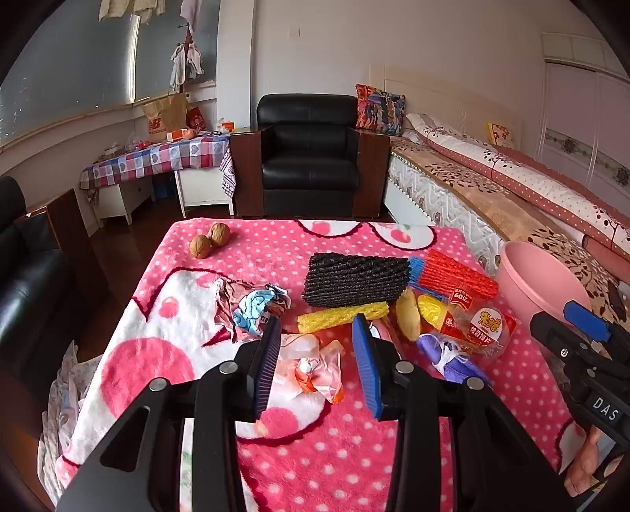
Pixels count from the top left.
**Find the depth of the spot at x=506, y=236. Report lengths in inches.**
19.7in

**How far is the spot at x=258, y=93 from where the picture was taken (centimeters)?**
158.6cm

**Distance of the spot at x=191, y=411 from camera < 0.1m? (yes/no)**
Yes

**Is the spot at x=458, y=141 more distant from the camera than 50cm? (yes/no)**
Yes

